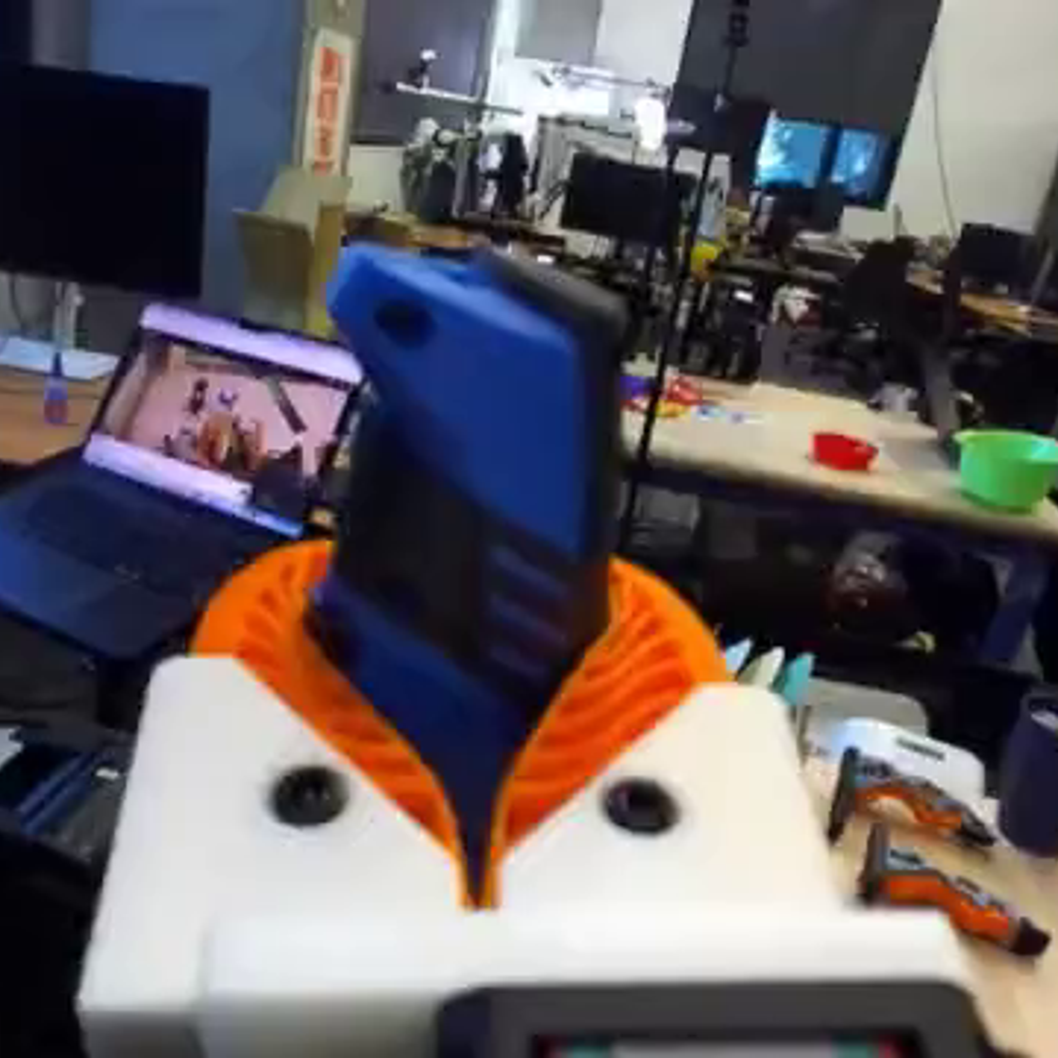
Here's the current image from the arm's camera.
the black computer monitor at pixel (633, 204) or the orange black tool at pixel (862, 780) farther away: black computer monitor
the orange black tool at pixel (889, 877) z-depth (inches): 29
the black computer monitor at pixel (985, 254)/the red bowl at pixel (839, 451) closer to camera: red bowl
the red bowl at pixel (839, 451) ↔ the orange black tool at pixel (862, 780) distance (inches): 67
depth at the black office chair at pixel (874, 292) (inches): 210
